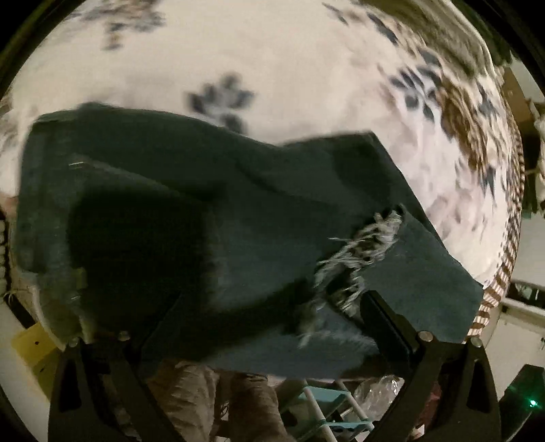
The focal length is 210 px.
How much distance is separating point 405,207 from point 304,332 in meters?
0.132

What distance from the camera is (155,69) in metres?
0.106

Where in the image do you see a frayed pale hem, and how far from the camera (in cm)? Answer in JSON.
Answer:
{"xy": [358, 252], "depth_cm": 14.6}

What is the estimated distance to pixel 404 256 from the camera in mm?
156

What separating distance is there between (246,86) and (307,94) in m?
0.046

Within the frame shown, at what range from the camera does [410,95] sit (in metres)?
0.144

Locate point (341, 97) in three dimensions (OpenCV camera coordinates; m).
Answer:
(0.054, -0.106, 0.135)

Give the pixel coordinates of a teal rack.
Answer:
[327, 408]

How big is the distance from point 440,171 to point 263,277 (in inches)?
8.10

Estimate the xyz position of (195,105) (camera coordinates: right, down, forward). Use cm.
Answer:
(-5.4, -8.7, 11.9)

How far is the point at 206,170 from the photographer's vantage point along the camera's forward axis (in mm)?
123

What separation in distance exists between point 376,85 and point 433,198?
0.399 feet

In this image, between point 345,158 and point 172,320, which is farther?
point 345,158

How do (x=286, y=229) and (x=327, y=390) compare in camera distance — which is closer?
(x=286, y=229)

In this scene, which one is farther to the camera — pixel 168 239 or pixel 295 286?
pixel 295 286

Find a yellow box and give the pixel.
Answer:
(31, 343)

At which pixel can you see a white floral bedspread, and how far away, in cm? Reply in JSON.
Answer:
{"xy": [273, 61], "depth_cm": 12.2}

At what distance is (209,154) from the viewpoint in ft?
0.398

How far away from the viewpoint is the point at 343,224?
5.69 inches

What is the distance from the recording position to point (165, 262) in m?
0.118

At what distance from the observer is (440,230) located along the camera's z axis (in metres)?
0.169
